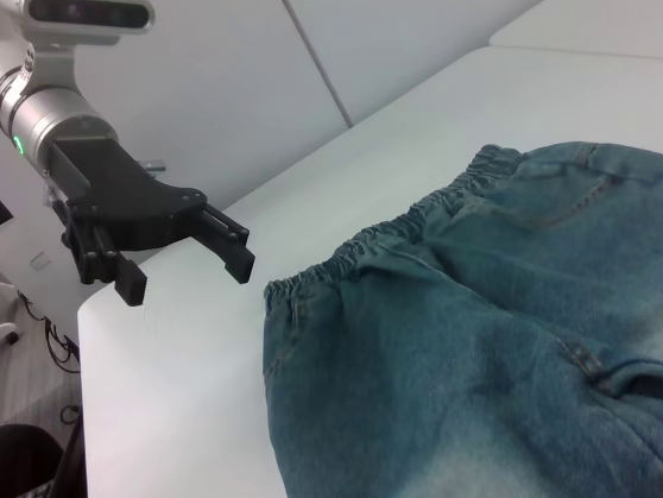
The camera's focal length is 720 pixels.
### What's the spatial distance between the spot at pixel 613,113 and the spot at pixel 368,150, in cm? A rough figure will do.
29 cm

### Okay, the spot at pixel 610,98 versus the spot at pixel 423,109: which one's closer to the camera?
the spot at pixel 610,98

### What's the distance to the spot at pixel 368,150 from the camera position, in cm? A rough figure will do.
83 cm

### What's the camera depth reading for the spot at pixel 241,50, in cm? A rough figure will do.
82 cm

